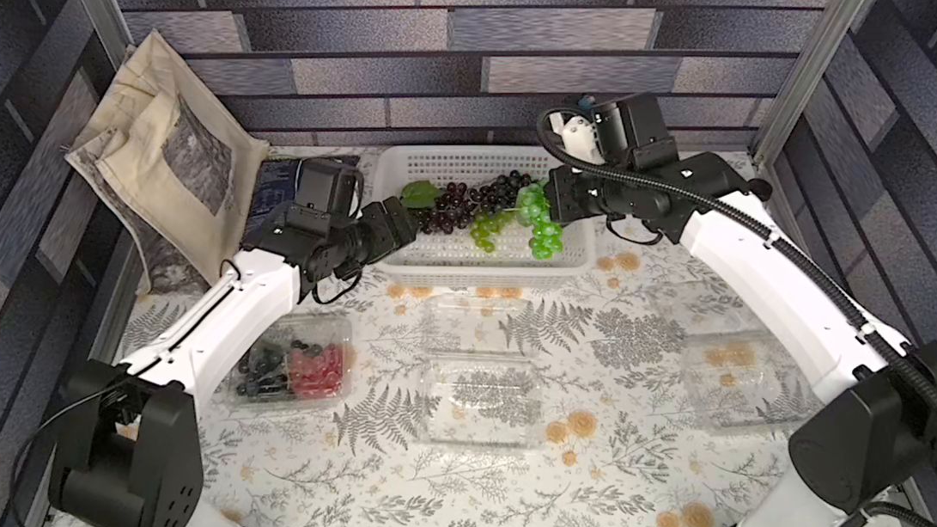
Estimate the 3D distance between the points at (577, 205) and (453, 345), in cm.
35.0
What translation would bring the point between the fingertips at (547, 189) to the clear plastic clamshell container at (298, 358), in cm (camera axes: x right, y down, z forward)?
-34.6, 24.0, 5.1
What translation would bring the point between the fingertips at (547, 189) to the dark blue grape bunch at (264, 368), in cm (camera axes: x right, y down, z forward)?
-39.3, 25.1, 4.2
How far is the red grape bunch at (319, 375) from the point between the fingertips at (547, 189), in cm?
40.6
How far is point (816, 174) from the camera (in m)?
1.118
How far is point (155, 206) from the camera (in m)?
0.927
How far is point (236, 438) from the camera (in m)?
0.881
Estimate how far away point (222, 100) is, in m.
1.169
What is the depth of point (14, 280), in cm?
81.9
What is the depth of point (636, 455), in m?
0.864
